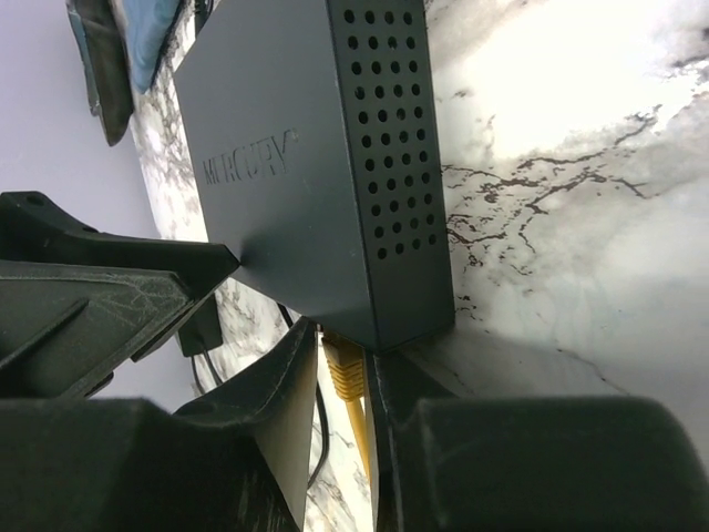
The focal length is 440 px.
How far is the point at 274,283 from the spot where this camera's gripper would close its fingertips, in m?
0.03

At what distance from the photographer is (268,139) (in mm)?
127

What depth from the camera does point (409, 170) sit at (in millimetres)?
100

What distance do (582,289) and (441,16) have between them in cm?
6.5

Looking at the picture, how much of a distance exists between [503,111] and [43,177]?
70.1 cm

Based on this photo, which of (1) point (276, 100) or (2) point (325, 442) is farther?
(2) point (325, 442)

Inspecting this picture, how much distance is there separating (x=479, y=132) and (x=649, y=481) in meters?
0.08

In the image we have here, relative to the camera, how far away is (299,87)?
0.10 metres

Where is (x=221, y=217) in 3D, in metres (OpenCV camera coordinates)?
(-0.062, -0.023, 0.197)

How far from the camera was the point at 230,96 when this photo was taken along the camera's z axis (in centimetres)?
14.6

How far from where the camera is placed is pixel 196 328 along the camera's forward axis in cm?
38.5

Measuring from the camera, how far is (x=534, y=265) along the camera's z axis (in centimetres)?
8.9

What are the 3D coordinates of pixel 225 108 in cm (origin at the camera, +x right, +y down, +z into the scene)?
(-4.7, -5.7, 15.4)

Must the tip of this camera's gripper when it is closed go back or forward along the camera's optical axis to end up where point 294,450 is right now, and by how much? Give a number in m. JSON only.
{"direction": "back", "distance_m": 0.057}

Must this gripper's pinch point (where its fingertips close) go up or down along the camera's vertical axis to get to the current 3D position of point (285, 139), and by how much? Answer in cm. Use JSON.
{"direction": "up", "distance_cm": 5.5}

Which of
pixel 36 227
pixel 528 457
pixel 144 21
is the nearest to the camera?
pixel 528 457

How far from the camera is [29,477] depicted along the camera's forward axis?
0.100 ft

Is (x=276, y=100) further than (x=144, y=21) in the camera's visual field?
No

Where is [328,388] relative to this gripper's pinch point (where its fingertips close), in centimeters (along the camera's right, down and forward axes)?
(-0.8, 3.7, 5.5)

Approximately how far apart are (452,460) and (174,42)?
33.8cm

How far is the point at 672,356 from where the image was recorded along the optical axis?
0.07 meters

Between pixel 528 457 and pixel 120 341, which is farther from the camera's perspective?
pixel 120 341

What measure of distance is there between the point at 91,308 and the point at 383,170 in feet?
0.39

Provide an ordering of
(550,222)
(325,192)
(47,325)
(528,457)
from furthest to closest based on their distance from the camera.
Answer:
(47,325) > (325,192) > (550,222) > (528,457)

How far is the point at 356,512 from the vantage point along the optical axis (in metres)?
0.21

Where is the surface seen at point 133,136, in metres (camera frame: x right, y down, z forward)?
(-0.317, -0.186, 0.610)

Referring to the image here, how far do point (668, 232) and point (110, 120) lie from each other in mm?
587
